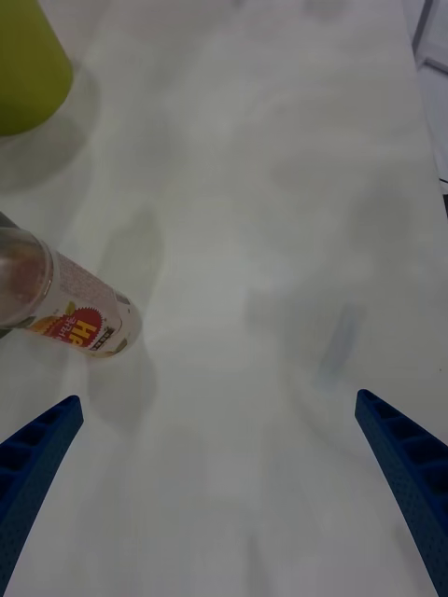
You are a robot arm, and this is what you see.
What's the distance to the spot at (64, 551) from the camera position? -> 324 millimetres
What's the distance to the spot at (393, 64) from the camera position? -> 401 millimetres
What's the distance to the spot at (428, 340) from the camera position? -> 312 millimetres
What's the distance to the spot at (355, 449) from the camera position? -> 300 millimetres
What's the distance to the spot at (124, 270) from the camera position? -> 395 millimetres
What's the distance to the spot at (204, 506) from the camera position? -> 311 millimetres
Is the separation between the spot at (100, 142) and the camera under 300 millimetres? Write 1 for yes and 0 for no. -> 0
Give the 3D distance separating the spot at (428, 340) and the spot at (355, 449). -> 112 millimetres
